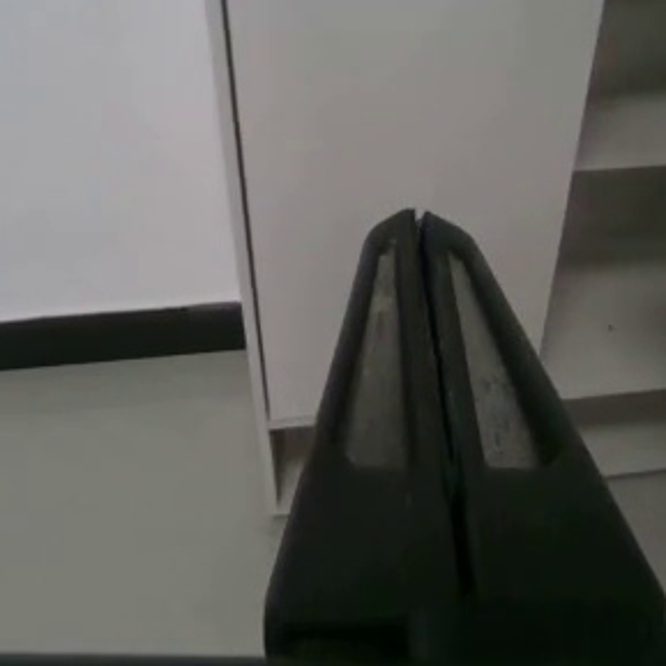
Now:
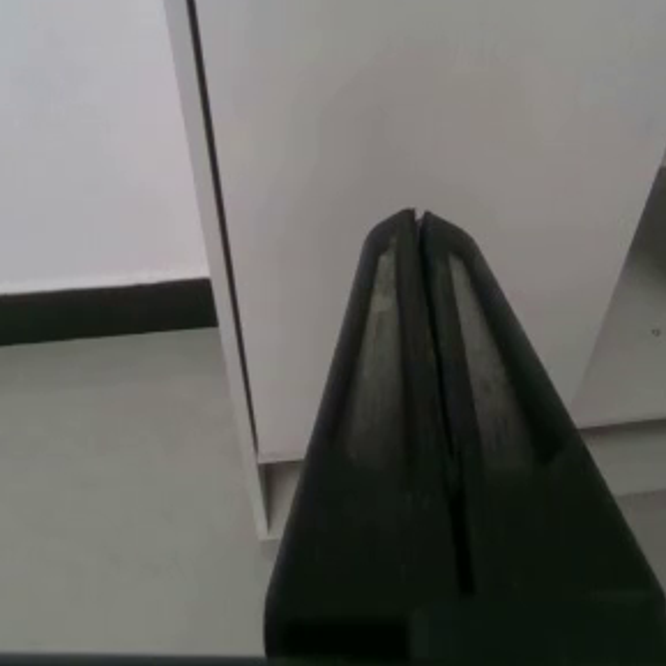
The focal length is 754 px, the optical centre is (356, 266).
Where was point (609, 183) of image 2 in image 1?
[541, 168]
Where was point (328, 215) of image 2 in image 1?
[331, 192]
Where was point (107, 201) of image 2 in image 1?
[144, 231]
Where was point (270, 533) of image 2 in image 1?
[284, 507]
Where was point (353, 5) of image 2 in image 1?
[346, 30]
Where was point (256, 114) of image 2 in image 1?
[279, 110]
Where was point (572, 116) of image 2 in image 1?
[507, 113]
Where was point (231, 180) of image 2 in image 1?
[260, 162]
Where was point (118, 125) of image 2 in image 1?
[157, 165]
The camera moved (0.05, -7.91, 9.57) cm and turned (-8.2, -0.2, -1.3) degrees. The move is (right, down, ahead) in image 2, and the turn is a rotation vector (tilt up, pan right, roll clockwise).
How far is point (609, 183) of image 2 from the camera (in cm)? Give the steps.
Match in image 1: (541, 168)
Lens distortion: small
Corrected for the turn = (541, 168) rotated by (8.2, 0.2, 1.3) degrees = (553, 60)
Parallax in y = 60 - 183 = -123 px
Pixels from centre = 60 - 266 = -206 px
Depth = (focal length * move down - pixels from centre * move ahead) / parallax = (754 * (-7.91) - (-206) * 9.57) / (-123) = (-5964.14 - (-1971.42)) / (-123) = -3992.72 / (-123) = 32.5 cm
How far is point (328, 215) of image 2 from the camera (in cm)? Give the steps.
Match in image 1: (331, 192)
Lens distortion: small
Corrected for the turn = (331, 192) rotated by (8.2, 0.2, 1.3) degrees = (336, 80)
Parallax in y = 80 - 215 = -135 px
Pixels from centre = 80 - 266 = -186 px
Depth = (focal length * move down - pixels from centre * move ahead) / parallax = (754 * (-7.91) - (-186) * 9.57) / (-135) = (-5964.14 - (-1780.02)) / (-135) = -4184.12 / (-135) = 31.0 cm
